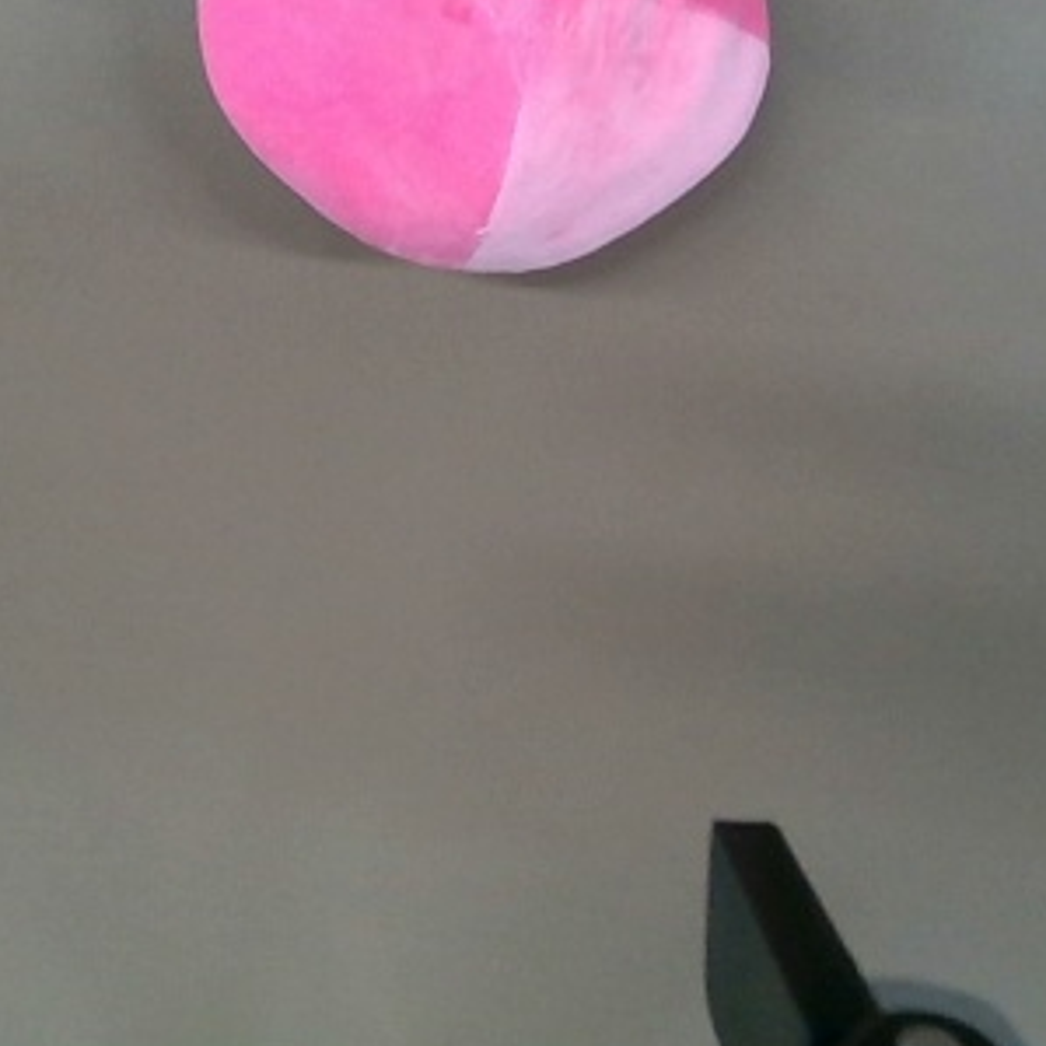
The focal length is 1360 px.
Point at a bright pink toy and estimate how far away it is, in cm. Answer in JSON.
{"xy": [488, 22], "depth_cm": 37.1}
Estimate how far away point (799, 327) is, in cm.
53.4
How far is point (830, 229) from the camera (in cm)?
52.4
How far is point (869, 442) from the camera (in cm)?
54.4
